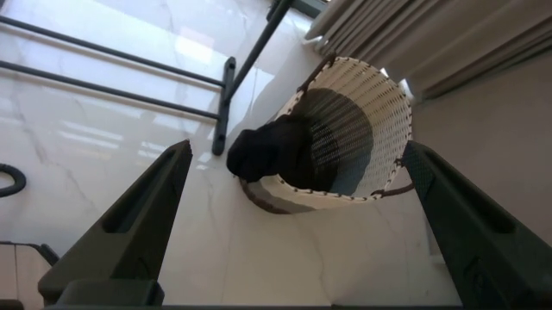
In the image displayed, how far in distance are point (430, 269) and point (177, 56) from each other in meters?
1.35

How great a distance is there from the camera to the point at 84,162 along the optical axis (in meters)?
0.75

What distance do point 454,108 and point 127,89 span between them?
1382mm

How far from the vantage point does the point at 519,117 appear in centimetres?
108.9

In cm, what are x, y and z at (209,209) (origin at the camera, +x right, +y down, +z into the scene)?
(-20.3, 17.1, 86.2)

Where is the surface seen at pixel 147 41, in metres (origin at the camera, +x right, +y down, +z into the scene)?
(-0.425, -0.376, 0.918)

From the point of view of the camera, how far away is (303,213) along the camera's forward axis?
1.01 m

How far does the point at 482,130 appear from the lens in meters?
1.19

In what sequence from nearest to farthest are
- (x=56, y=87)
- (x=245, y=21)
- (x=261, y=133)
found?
(x=261, y=133), (x=56, y=87), (x=245, y=21)

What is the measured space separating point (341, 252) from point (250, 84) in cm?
71.8

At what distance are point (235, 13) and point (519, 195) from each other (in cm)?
130.7

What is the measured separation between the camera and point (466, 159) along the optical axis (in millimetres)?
1214

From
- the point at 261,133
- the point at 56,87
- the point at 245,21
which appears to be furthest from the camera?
the point at 245,21

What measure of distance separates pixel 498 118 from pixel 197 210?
4.097ft

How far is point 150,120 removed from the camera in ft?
2.83

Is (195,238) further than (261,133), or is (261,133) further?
(195,238)

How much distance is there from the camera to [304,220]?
39.33 inches

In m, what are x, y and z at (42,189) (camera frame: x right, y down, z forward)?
(-0.586, 0.090, 0.691)

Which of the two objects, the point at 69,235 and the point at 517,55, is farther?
the point at 517,55

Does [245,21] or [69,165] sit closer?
[69,165]

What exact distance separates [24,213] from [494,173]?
1572mm

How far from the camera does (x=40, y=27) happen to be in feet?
2.58

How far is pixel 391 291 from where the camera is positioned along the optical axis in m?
1.09
